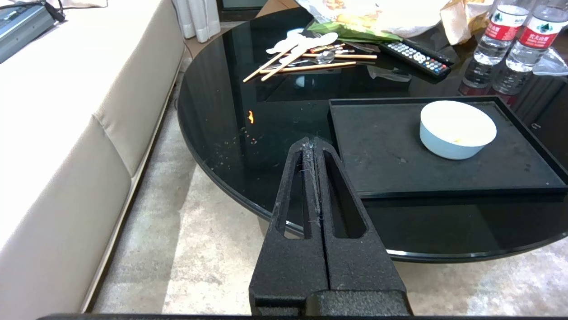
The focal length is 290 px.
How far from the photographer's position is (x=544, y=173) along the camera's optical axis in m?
0.48

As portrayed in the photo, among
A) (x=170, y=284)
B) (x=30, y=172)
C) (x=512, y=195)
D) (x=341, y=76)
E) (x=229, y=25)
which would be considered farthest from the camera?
(x=229, y=25)

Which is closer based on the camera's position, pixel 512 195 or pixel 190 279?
pixel 512 195

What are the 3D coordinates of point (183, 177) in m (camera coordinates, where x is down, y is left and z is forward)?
(0.064, 0.357, 1.052)

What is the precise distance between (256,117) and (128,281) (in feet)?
1.93

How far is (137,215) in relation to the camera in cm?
94.1

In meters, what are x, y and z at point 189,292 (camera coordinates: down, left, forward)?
(0.353, 0.249, 0.779)

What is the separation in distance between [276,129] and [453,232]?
1.123ft

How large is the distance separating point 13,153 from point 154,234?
430 millimetres

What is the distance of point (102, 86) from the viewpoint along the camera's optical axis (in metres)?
0.72

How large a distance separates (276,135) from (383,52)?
1.436ft

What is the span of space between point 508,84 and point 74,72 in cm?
106.5

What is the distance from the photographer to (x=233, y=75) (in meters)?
0.72

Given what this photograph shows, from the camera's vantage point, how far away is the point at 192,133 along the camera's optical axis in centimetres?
56.2

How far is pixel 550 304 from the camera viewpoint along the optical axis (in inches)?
29.31

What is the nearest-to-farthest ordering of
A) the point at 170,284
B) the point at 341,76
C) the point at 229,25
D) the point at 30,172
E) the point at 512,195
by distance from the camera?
the point at 512,195
the point at 30,172
the point at 341,76
the point at 170,284
the point at 229,25

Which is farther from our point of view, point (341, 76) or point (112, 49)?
point (112, 49)

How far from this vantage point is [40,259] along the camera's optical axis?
0.50 m

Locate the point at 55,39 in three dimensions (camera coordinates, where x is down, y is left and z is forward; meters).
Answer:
(-0.360, 0.684, 0.889)

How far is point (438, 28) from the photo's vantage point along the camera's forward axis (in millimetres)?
870

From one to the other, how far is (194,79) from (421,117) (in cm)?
50.6

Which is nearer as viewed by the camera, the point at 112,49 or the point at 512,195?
the point at 512,195

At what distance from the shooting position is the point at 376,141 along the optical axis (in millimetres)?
538
